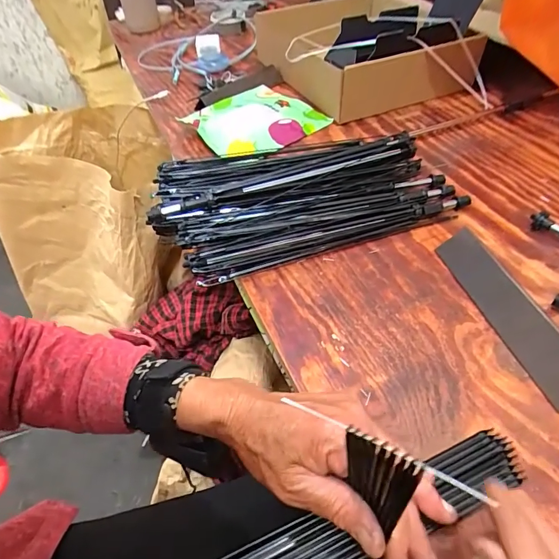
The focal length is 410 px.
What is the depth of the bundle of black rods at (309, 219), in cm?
47.1
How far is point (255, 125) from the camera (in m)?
0.629
